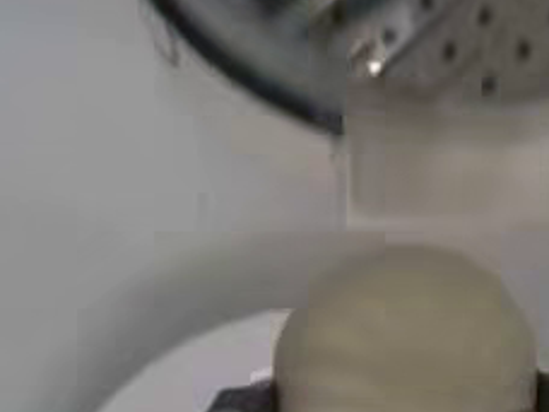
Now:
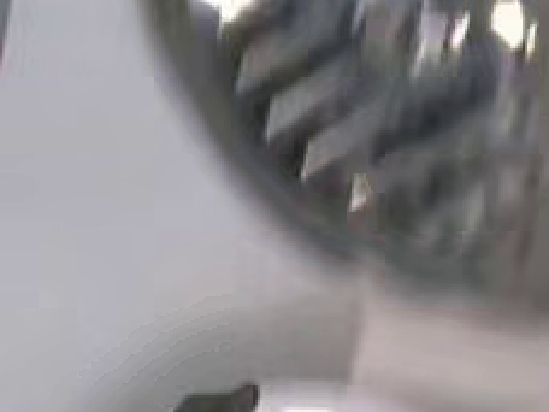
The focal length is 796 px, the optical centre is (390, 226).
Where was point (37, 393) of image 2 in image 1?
[4, 374]
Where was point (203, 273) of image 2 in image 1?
[161, 222]
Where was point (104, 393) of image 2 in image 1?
[77, 361]
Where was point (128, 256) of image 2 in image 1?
[80, 217]
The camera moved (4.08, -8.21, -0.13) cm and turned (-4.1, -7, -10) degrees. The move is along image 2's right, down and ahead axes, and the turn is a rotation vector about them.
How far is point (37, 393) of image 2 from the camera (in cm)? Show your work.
In image 1: (4, 374)
Lens distortion: small
Without the rotation = (4, 374) rotated by (4.1, 7, 10) degrees = (106, 253)
Parallax in y = 253 − 393 = -140 px
Pixels from centre = 253 − 226 = 27 px
Depth = (focal length × move down − pixels from centre × move ahead) ÷ parallax = (796 × (-8.21) − 27 × (-0.13)) ÷ (-140) = (-6535.16 − (-3.51)) ÷ (-140) = -6531.65 ÷ (-140) = 46.7 cm
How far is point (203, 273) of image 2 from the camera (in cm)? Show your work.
In image 1: (161, 222)
Lens distortion: small
Without the rotation = (161, 222) rotated by (4.1, 7, 10) degrees = (271, 135)
Parallax in y = 135 − 273 = -138 px
Pixels from centre = 135 − 226 = -91 px
Depth = (focal length × move down − pixels from centre × move ahead) ÷ parallax = (796 × (-8.21) − (-91) × (-0.13)) ÷ (-138) = (-6535.16 − 11.83) ÷ (-138) = -6546.99 ÷ (-138) = 47.4 cm
